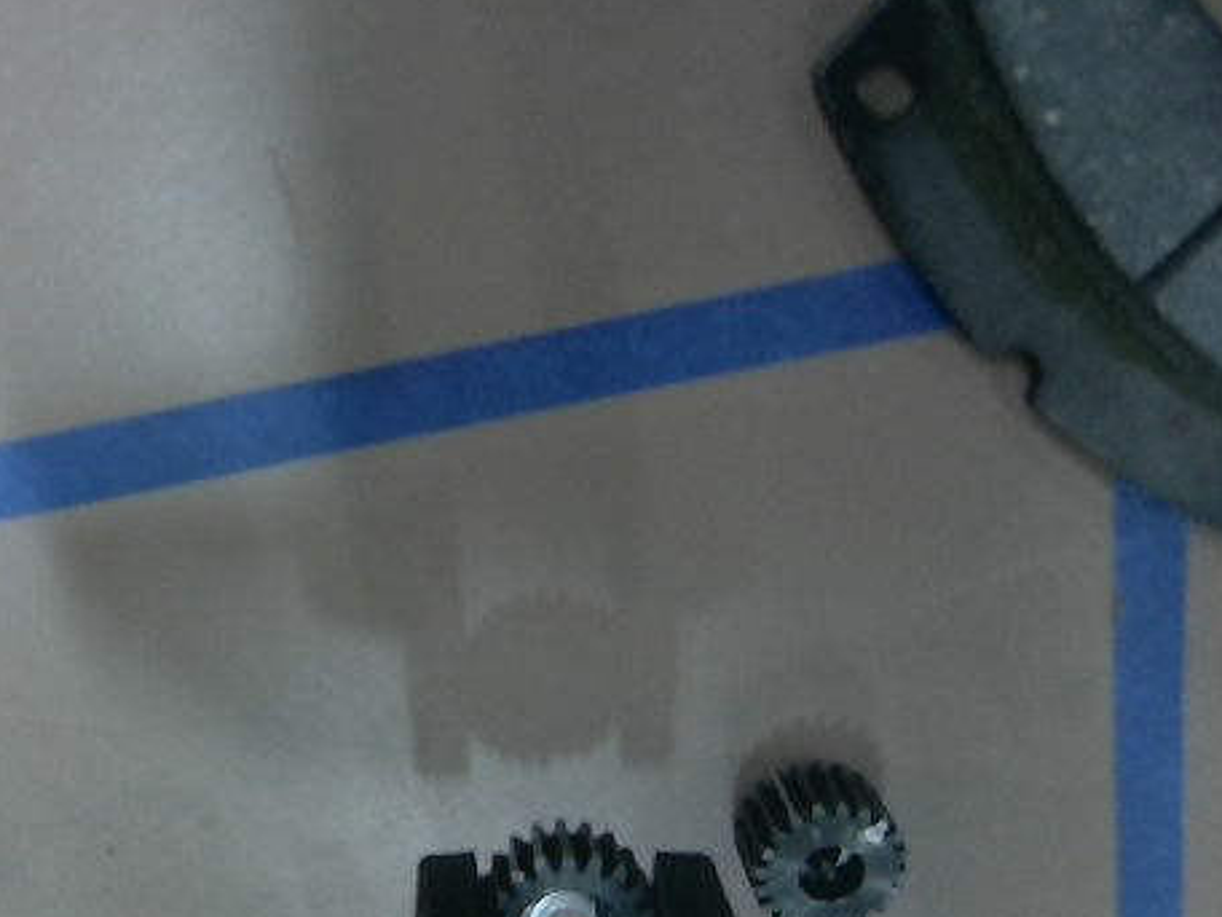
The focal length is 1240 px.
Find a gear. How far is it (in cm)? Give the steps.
Location: (821, 848)
Opposite edges: (751, 880), (885, 812)
Span in the image = sqrt((885 - 751)^2 + (880 - 812)^2) = 150 px
Actual span: about 2.1 cm
Depth = focal length * actual span / span in the image = 1240 * 2.1 / 150 = 17.4 cm
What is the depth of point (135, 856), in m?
0.177
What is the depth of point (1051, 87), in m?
0.136
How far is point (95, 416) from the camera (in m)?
0.155
